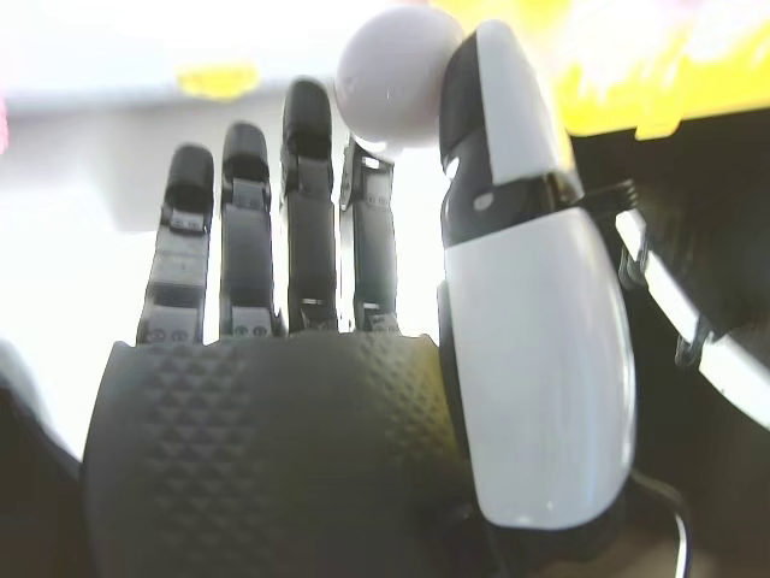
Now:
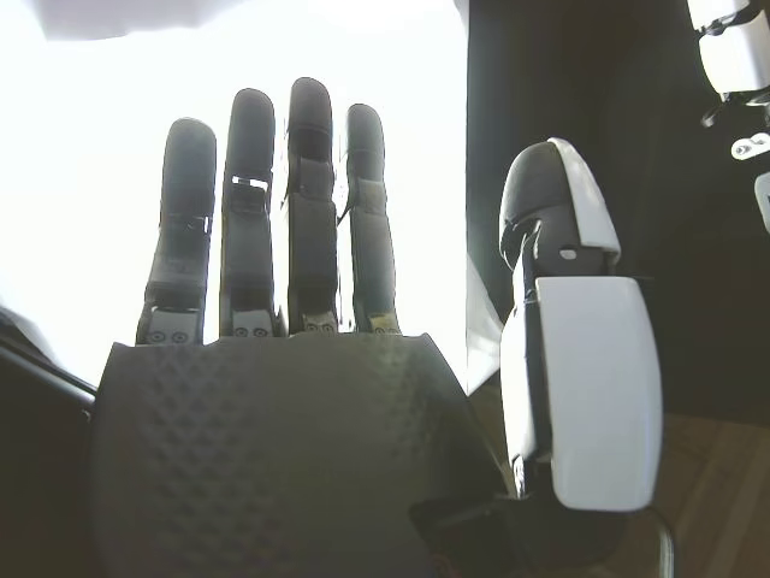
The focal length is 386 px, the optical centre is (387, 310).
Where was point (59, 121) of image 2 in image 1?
[120, 305]
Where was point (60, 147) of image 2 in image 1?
[119, 326]
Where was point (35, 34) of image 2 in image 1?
[104, 242]
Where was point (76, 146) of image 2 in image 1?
[132, 324]
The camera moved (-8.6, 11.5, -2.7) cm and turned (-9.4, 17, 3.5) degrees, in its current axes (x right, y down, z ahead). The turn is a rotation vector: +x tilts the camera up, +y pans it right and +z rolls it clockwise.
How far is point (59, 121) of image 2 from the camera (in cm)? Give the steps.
Same point in image 1: (120, 305)
Lens distortion: too large to triangulate
Depth: about 29.1 cm
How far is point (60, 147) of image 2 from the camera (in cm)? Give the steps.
Same point in image 1: (119, 326)
Lens distortion: too large to triangulate
Depth: about 29.7 cm
